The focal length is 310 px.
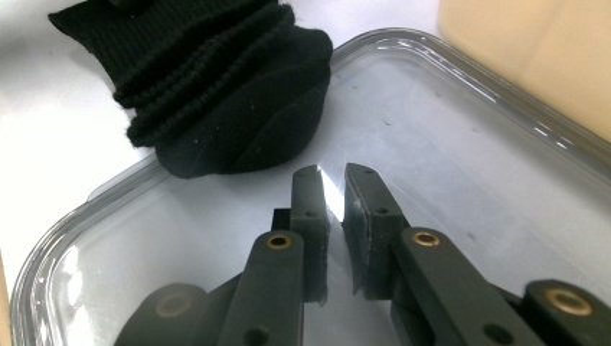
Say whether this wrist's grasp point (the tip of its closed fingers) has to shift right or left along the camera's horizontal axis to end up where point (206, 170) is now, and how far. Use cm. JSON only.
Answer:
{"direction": "left", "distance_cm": 4.4}

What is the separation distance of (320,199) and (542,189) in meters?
0.085

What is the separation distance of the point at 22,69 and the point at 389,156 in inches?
8.70

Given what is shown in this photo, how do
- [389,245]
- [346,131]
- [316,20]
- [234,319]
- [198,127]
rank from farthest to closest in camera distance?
[316,20], [346,131], [198,127], [389,245], [234,319]

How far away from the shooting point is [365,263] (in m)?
0.074

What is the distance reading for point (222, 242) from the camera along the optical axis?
0.116 meters

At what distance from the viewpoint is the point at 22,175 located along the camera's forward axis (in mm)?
147

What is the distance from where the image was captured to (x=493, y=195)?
111 mm

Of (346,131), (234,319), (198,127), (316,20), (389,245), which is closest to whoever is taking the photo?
(234,319)

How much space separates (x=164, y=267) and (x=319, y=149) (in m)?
0.074

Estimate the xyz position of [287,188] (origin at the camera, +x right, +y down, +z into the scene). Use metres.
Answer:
(-0.007, 0.006, 0.124)

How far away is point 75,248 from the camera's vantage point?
0.123 metres

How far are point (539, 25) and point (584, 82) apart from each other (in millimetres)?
25

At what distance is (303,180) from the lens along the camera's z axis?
0.289 ft

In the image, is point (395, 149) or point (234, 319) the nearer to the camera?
point (234, 319)

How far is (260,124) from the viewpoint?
109 millimetres

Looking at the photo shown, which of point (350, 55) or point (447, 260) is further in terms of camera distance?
point (350, 55)

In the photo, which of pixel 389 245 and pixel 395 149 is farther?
pixel 395 149

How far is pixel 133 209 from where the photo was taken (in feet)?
0.416

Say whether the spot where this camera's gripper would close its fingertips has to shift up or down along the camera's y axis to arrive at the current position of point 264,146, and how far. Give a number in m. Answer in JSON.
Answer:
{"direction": "up", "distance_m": 0.018}

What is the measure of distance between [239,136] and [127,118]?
8.2 cm

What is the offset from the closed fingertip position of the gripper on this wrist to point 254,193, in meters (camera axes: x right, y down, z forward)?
(-0.029, 0.000, 0.012)

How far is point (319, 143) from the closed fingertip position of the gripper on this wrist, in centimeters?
2.8

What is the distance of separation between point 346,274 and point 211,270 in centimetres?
4.9

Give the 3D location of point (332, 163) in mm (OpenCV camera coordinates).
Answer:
(11, -4, 126)

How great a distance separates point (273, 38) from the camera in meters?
0.112

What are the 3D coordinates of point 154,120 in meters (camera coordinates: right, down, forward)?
(-0.053, -0.019, 0.110)
